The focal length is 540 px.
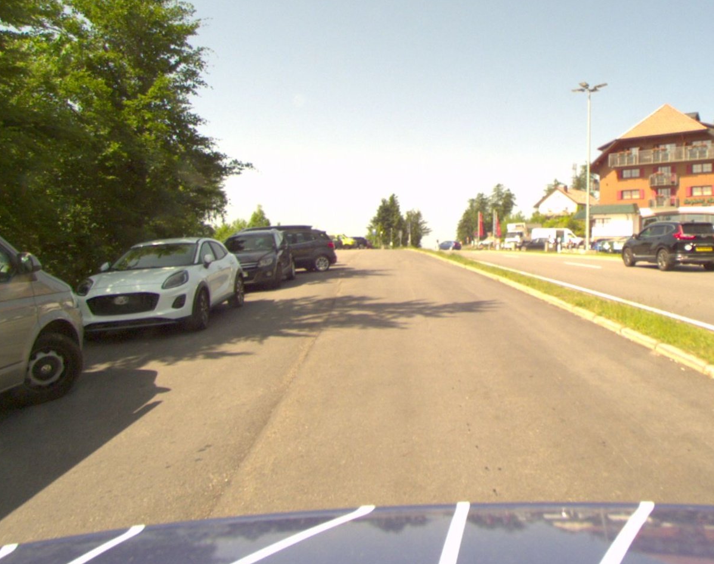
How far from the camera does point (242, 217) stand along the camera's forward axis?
202 ft

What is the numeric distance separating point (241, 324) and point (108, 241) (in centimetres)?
846

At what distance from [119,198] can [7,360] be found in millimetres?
9289

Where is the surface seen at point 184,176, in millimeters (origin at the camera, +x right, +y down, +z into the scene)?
(-4309, -2855, 15383)

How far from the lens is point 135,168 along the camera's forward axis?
1704cm

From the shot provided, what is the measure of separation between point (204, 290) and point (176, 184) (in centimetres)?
847

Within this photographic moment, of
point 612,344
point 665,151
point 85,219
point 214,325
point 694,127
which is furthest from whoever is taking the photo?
point 665,151

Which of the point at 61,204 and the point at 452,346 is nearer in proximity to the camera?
the point at 452,346

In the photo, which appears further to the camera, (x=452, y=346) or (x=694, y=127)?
(x=694, y=127)

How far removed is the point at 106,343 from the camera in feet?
32.9

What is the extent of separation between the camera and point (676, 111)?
2412 inches

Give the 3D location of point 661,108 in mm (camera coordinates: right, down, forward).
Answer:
(40015, -22590, 63020)

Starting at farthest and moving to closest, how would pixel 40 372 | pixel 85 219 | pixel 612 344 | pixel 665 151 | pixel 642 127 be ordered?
pixel 665 151 → pixel 642 127 → pixel 85 219 → pixel 612 344 → pixel 40 372

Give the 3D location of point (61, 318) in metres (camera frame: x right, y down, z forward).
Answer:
(-2.89, 0.33, 6.34)

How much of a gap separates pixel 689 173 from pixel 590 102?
4046cm

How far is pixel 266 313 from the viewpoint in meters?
11.7

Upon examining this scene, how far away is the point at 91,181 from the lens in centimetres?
1478

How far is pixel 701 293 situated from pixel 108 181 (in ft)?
45.1

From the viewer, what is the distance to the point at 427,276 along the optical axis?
1816cm

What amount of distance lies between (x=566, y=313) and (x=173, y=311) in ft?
20.6

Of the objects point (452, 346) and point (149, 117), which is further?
point (149, 117)

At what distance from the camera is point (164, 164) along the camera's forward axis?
14.9 metres

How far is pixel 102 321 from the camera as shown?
8.80 meters
